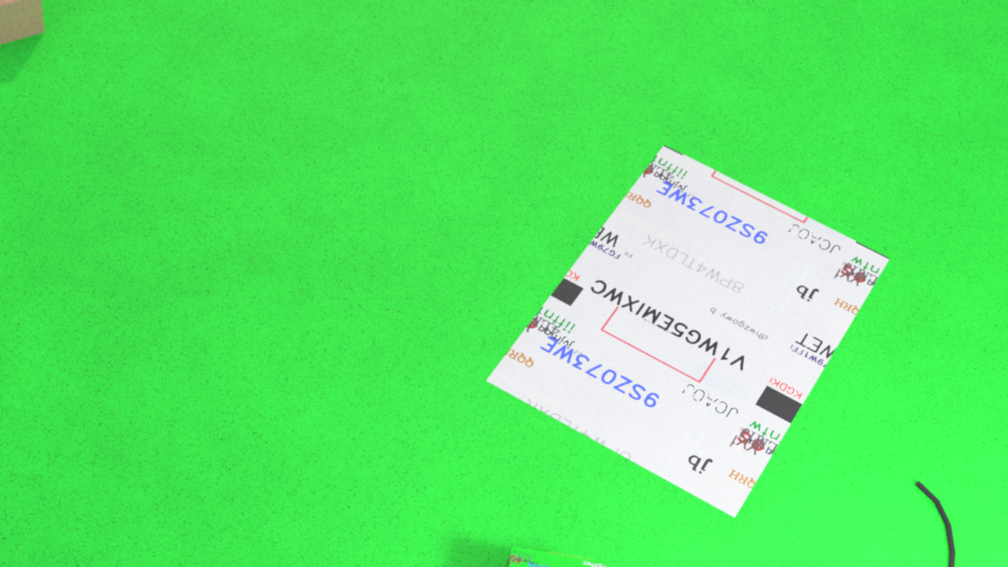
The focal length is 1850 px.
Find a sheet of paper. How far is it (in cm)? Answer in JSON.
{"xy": [692, 327], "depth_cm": 144.0}
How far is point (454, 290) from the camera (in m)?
1.436
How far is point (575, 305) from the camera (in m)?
1.440
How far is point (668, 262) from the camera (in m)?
1.479
